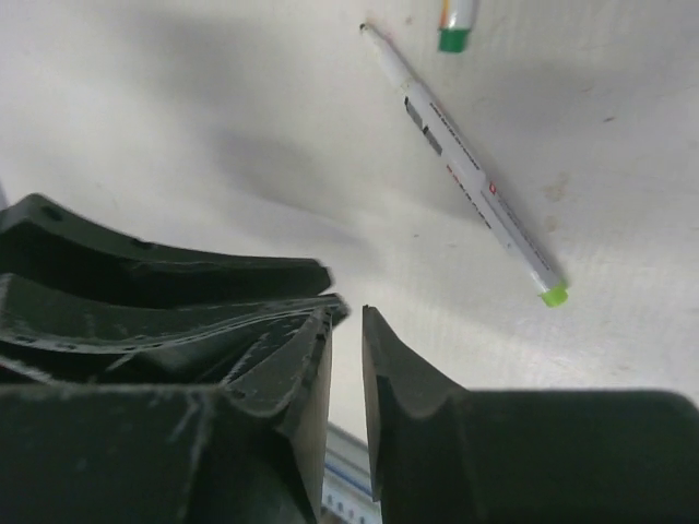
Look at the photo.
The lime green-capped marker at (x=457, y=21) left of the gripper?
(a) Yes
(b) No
b
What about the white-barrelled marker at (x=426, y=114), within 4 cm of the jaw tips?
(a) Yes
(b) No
b
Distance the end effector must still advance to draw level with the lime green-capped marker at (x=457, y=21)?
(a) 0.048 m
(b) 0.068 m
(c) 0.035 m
b
